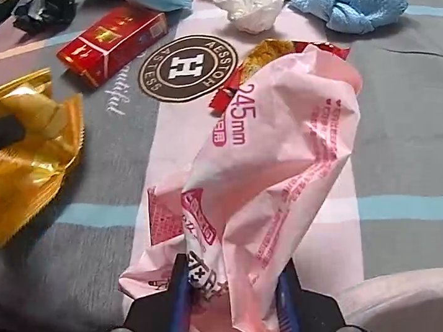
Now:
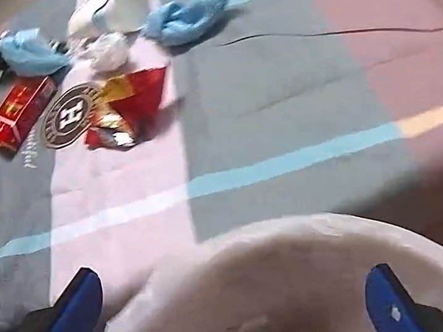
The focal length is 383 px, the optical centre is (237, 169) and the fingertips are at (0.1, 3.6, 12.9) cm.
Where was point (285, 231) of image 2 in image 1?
out of view
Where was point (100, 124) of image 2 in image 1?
[240, 89]
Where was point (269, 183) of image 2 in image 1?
out of view
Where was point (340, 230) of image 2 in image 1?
out of view
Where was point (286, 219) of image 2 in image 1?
out of view
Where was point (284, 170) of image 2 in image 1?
out of view
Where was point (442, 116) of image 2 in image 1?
out of view
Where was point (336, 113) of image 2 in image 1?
out of view
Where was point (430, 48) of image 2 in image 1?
out of view
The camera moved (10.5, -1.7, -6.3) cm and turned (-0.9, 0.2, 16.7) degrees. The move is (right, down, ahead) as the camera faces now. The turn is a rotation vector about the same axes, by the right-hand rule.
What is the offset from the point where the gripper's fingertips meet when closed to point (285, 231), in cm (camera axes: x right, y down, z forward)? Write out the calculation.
In image 1: out of view, so can't triangulate
Estimated depth ≈ 23.0 cm
Right of the camera = (x − centre x) × depth ÷ focal length = (285 − 237) × 23.0 ÷ 383 = 2.9 cm
Down from the camera = (y − centre y) × depth ÷ focal length = (231 − 169) × 23.0 ÷ 383 = 3.7 cm
Offset = (right, down, depth) − fingertips = (2.9, 3.7, 23.0) − (0.1, 3.6, 12.9) = (2.8, 0.1, 10.1) cm
Between the fingers? no
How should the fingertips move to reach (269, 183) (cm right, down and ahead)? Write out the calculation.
In image 1: out of view, so can't triangulate
Estimated depth ≈ 26.1 cm
Right of the camera = (x − centre x) × depth ÷ focal length = (269 − 237) × 26.1 ÷ 383 = 2.2 cm
Down from the camera = (y − centre y) × depth ÷ focal length = (183 − 169) × 26.1 ÷ 383 = 1.0 cm
Offset = (right, down, depth) − fingertips = (2.2, 1.0, 26.1) − (0.1, 3.6, 12.9) = (2.1, -2.6, 13.2) cm
Between the fingers? no
